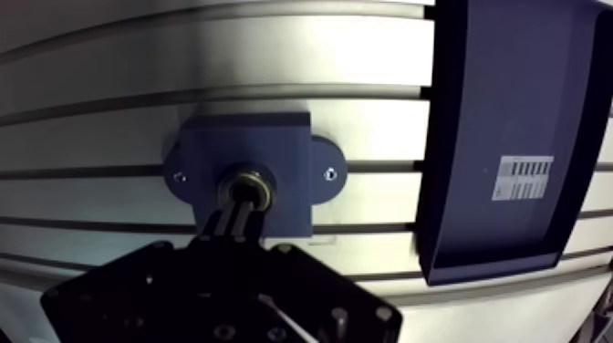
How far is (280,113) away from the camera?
20.4 centimetres

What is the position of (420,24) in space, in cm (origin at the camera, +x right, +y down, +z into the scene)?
(6.8, -9.1, 17.9)

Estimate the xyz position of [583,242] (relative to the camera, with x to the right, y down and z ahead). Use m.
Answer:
(0.278, 0.061, 0.260)

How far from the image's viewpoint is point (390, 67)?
7.58 inches

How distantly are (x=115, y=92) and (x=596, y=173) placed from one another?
38.1 centimetres

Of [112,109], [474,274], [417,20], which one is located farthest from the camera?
[474,274]

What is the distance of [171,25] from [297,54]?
77 millimetres

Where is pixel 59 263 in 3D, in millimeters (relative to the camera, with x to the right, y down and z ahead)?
(-240, 81, 278)

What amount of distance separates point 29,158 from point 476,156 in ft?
1.110

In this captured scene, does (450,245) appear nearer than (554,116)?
No

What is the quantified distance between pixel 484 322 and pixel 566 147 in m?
0.187

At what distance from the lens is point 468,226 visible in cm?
23.9

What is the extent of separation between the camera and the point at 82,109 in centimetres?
21.0

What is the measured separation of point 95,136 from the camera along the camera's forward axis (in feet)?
0.700

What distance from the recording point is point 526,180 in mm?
220

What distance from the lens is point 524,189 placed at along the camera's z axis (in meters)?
0.224

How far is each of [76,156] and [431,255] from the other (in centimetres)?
26.6

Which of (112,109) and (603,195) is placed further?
(603,195)

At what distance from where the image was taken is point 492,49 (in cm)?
17.9

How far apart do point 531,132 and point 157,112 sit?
251 millimetres

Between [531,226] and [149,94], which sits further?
[531,226]

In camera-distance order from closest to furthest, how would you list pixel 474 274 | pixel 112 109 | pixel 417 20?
1. pixel 417 20
2. pixel 112 109
3. pixel 474 274

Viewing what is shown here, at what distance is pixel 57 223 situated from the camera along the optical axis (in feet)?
0.841
